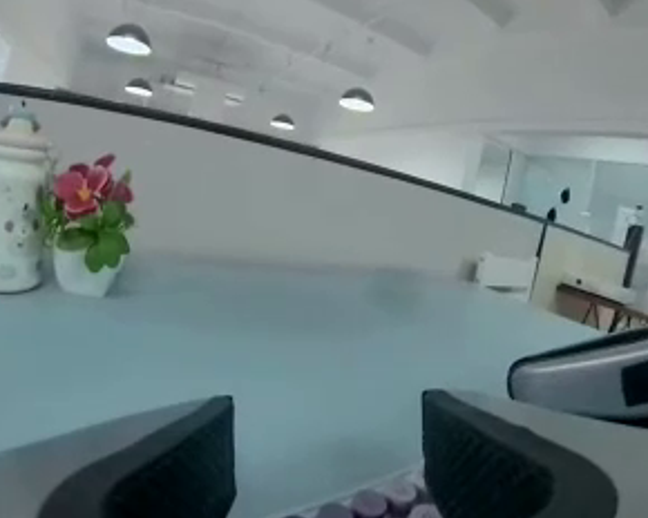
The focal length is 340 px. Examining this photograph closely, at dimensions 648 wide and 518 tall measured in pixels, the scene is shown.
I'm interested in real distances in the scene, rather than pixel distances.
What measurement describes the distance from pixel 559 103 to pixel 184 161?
4.14 m

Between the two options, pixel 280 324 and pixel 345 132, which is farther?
pixel 345 132

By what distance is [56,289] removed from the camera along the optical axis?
1.091 feet

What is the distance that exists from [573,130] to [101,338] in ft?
13.90

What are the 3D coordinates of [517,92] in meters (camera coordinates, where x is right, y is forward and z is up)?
(2.383, 3.512, 2.015)

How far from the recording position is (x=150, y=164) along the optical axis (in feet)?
1.75

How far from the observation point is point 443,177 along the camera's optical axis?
15.058 feet

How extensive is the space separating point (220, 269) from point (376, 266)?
40.4 cm

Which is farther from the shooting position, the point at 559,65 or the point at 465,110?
the point at 465,110

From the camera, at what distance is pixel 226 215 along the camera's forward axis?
621 millimetres

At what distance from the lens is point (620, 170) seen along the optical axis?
12.346ft

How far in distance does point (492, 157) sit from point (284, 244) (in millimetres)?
5188

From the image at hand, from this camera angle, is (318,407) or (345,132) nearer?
(318,407)

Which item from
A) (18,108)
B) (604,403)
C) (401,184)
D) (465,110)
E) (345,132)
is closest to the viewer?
(604,403)

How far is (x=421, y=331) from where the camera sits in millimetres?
487

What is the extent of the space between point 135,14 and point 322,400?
5941 millimetres

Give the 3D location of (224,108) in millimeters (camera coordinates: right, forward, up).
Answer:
(-1736, 5381, 2609)

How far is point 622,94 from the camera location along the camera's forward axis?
250.7cm

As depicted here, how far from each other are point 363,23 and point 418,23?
2.635 feet

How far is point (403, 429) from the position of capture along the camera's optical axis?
0.26 meters

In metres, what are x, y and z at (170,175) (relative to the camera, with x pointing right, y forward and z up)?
(-0.271, 0.554, 0.146)

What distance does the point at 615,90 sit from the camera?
2.56 metres

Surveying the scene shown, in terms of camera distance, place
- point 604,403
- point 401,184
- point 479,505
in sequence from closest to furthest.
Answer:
point 479,505, point 604,403, point 401,184
